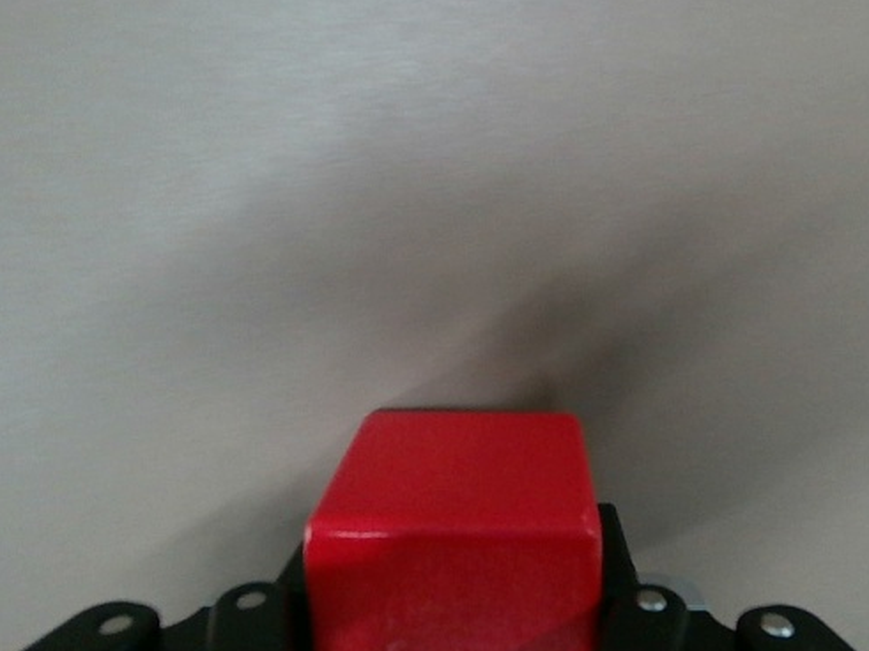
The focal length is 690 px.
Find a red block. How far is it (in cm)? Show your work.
Position in the image: (453, 533)
Endpoints: (305, 553), (600, 553)
Apparent size = 600 - 305 = 295 px
Actual size ≈ 4.8 cm
Distance from the camera = focal length × actual size / apparent size = 690 × 4.8 / 295 = 11.2 cm
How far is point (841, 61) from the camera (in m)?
0.14
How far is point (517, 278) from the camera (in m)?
0.15
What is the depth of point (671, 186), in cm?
14.6
